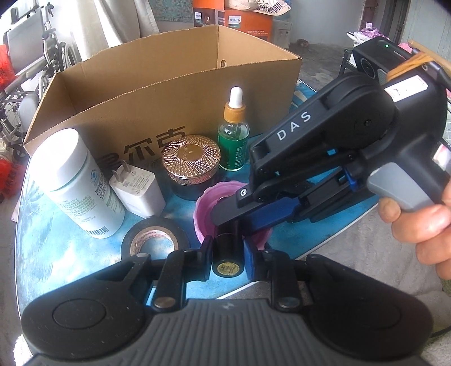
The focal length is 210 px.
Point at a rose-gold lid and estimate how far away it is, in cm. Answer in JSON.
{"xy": [191, 158], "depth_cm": 20.3}
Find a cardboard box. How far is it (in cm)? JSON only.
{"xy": [144, 93], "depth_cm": 16.0}
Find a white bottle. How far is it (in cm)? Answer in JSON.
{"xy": [63, 167], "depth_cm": 11.6}
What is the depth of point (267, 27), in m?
1.202
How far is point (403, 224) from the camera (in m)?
0.096
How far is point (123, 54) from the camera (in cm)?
27.7
